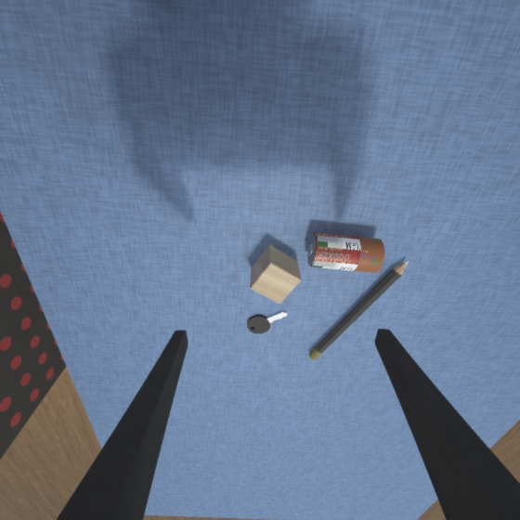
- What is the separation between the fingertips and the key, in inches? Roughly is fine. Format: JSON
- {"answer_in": 4}
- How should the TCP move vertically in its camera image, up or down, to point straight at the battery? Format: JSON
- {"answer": "up"}
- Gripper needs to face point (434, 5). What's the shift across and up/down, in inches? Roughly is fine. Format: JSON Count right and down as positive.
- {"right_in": 3, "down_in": -6}
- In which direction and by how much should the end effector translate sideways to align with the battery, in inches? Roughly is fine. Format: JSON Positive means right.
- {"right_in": 2}
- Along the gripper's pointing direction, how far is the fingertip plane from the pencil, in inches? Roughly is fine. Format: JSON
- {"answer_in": 3}
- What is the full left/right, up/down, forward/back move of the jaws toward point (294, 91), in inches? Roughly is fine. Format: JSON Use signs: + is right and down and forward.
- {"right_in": 0, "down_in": -5, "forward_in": 3}
